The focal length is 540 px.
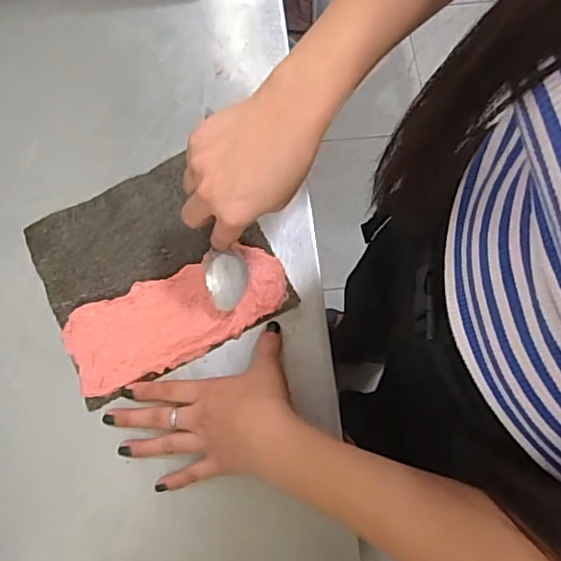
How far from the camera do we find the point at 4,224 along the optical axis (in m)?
0.486

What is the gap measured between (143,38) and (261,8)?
0.131m

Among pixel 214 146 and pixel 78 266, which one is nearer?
pixel 214 146

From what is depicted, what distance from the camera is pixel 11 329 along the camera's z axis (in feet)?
1.536

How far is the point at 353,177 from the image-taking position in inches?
51.86

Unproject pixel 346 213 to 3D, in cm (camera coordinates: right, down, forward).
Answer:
(15.4, -17.1, 131.9)

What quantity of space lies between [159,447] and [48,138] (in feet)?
1.027

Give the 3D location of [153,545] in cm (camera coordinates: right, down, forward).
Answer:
(-9.9, 19.7, 42.5)

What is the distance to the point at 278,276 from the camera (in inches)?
18.82

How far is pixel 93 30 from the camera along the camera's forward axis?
1.782 ft

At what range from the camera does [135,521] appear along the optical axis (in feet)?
1.405

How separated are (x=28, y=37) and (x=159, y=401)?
41.1cm

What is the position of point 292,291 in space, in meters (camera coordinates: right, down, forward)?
(0.008, 0.007, 0.479)

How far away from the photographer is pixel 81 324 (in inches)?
17.99

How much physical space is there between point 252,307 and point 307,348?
58 mm

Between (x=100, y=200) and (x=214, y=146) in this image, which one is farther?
(x=100, y=200)

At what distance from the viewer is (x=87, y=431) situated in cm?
44.7

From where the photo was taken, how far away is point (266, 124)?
329 millimetres

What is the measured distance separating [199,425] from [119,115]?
31.1 centimetres

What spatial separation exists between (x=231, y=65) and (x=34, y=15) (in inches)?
9.17
